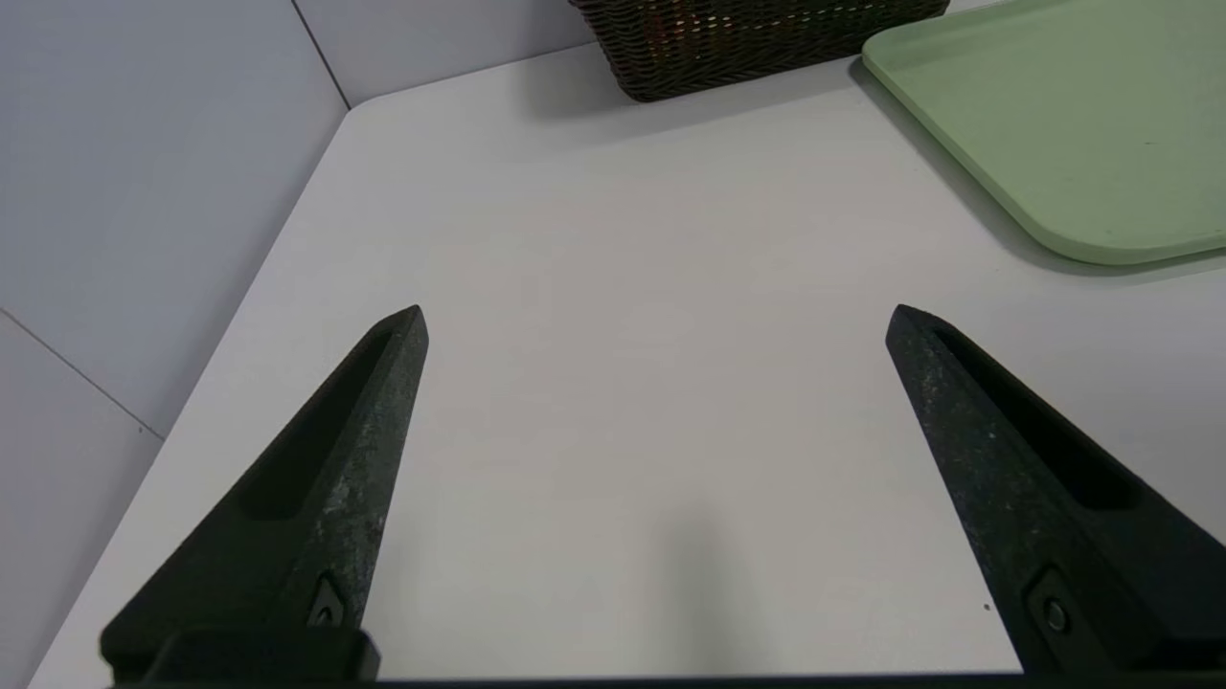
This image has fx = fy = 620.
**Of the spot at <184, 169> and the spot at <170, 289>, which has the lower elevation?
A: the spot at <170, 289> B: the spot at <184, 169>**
A

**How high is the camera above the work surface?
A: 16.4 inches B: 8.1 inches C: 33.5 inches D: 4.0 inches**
B

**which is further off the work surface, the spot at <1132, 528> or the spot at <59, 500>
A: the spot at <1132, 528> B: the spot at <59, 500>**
A

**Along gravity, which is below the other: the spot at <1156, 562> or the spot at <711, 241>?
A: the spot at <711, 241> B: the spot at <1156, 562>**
A

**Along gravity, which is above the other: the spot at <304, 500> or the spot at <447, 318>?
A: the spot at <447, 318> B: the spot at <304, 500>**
B

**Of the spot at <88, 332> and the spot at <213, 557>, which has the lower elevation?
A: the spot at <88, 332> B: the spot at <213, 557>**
A

